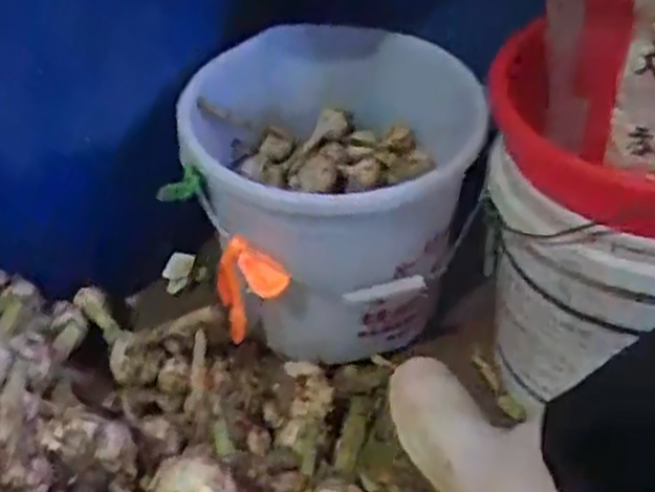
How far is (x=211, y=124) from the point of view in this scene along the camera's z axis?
80.0 cm

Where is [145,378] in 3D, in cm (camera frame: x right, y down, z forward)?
(-17.3, 12.5, 78.0)

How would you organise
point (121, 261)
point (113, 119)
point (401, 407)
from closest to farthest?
point (401, 407) → point (113, 119) → point (121, 261)

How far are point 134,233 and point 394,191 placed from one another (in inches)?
14.96

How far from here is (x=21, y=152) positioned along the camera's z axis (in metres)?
0.858

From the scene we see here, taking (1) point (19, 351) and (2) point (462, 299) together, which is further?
(2) point (462, 299)

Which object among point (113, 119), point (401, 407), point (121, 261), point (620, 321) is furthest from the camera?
point (121, 261)

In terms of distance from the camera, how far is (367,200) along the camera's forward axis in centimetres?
63.4

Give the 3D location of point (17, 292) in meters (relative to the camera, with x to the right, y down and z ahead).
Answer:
(-0.296, 0.044, 0.783)

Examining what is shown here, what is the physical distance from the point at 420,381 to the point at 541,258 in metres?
0.166

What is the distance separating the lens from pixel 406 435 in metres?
0.717

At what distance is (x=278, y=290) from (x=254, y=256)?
34mm

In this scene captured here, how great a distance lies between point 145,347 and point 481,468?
33.8 centimetres

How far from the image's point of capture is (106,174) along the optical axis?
0.858 meters

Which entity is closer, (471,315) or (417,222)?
(417,222)

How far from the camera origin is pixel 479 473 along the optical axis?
60.9 centimetres

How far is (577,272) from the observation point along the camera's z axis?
60.8 cm

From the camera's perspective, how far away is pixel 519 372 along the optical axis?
738mm

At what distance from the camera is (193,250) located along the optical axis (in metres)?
0.905

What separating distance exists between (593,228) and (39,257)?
636mm

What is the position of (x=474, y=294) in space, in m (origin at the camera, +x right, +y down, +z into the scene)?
(0.135, 0.044, 0.761)

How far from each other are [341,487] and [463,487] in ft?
0.314

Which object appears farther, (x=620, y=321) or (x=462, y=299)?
(x=462, y=299)
